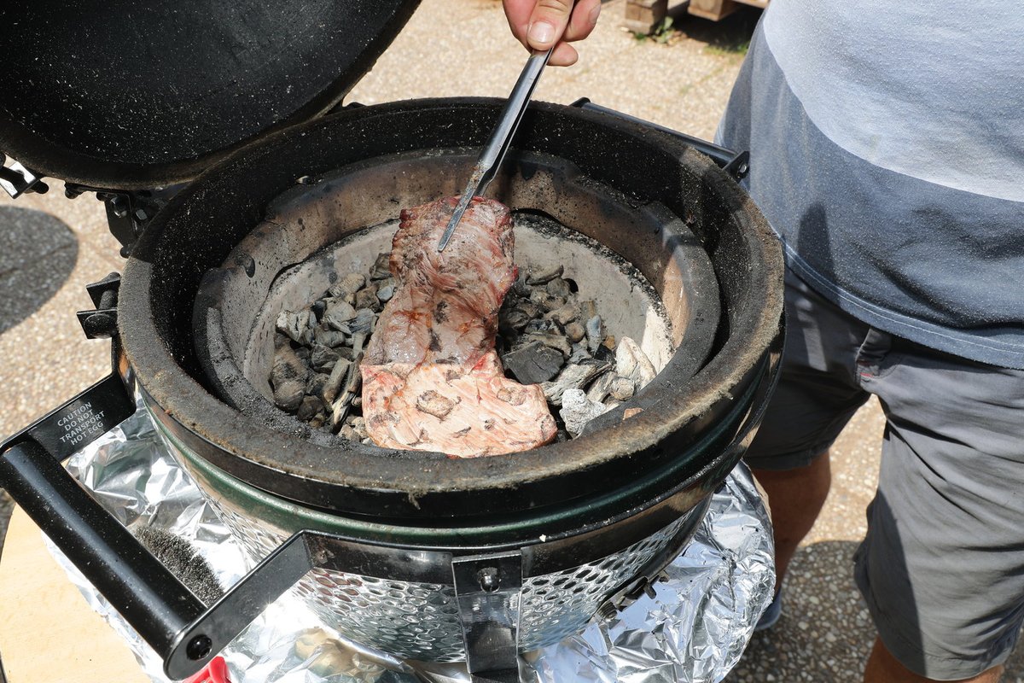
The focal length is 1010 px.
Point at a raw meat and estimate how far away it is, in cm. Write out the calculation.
Pixel: (449, 341)
Endpoints: (446, 200), (452, 453)
Size in pixels = sqrt((452 - 446)^2 + (453 - 200)^2) = 253 px
Actual size ≈ 15.6 cm
Depth = focal length * actual size / size in pixels = 1010 * 15.6 / 253 = 62.3 cm
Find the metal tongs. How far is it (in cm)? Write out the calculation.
Pixel: (498, 140)
Endpoints: (439, 251), (552, 48)
Size in pixels = sqrt((552 - 439)^2 + (251 - 48)^2) = 232 px
Actual size ≈ 13.4 cm
Depth = focal length * actual size / size in pixels = 1010 * 13.4 / 232 = 58.3 cm
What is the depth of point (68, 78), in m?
0.596
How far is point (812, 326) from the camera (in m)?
0.690
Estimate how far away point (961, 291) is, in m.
0.602
